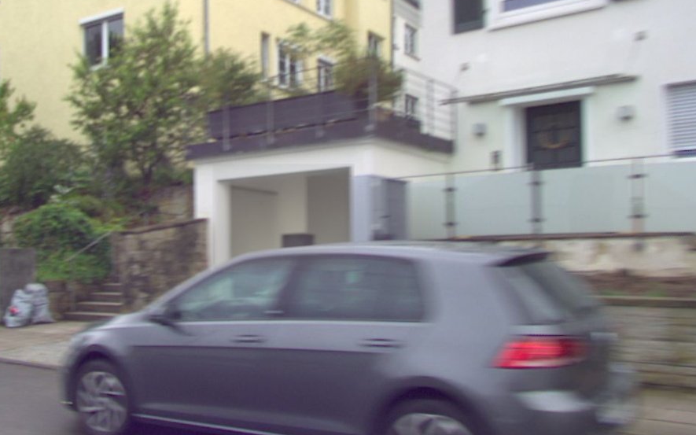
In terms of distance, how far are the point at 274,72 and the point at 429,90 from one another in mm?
3156

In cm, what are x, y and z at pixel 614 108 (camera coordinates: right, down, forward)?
(406, -164, 1340)

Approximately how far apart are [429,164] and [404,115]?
145 cm

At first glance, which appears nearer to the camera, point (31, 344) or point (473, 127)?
point (31, 344)

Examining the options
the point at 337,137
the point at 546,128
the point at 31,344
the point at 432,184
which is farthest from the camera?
the point at 546,128

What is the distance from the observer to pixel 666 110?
13091 mm

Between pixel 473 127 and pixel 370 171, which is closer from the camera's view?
pixel 370 171

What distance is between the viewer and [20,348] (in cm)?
988

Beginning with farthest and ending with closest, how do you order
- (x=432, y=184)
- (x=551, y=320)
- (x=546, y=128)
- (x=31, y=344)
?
(x=546, y=128)
(x=432, y=184)
(x=31, y=344)
(x=551, y=320)

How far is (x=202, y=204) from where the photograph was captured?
55.0ft

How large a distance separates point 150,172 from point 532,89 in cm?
825

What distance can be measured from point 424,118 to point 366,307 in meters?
10.6

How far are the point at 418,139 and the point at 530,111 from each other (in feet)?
7.09

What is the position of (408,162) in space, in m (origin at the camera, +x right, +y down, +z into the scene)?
(0.95, -0.89, 13.47)

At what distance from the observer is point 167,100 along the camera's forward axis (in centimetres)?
1594

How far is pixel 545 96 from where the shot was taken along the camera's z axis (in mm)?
14051

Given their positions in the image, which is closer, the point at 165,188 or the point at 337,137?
the point at 337,137

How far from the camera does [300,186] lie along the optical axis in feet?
44.0

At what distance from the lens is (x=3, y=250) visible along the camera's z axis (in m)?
12.6

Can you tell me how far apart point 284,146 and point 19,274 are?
5048 millimetres

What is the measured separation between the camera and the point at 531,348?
4.23 m

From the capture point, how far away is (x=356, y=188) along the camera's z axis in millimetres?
10530

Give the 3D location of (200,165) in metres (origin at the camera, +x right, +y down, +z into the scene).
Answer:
(-3.29, -1.13, 17.22)
